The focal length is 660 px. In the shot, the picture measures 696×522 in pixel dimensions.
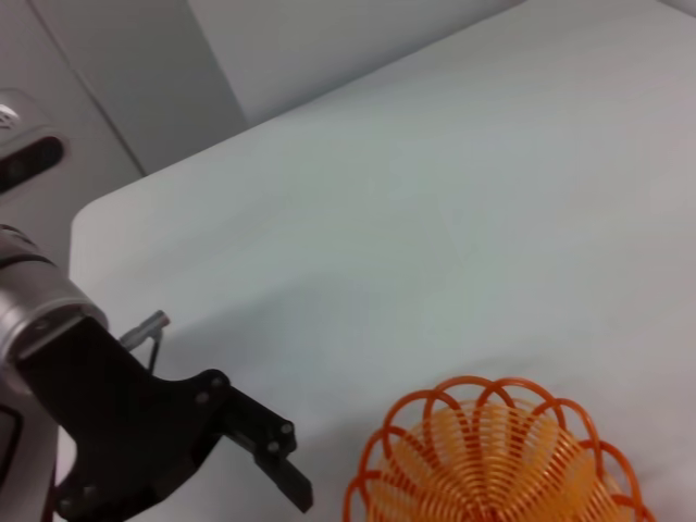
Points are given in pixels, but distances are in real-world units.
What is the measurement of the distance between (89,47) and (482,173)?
2.251 feet

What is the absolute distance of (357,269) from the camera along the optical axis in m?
0.481

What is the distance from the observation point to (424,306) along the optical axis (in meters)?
0.433

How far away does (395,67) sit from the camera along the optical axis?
68.9 cm

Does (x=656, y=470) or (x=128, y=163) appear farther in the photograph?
(x=128, y=163)

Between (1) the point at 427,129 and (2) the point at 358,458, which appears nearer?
(2) the point at 358,458

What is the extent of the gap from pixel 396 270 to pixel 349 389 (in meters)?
0.102

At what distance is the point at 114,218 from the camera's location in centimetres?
65.2

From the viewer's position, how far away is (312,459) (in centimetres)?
37.6

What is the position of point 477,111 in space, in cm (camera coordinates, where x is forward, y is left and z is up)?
(58.0, -10.8, 13.3)

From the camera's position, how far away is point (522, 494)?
311 millimetres

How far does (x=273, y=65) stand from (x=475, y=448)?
1.600 ft

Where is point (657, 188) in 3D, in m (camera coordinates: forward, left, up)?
(0.442, -0.201, 0.049)

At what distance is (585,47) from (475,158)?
6.65 inches

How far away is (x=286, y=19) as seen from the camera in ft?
2.160

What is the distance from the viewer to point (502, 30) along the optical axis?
2.200 feet

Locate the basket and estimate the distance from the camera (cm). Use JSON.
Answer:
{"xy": [500, 458], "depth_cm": 32.1}
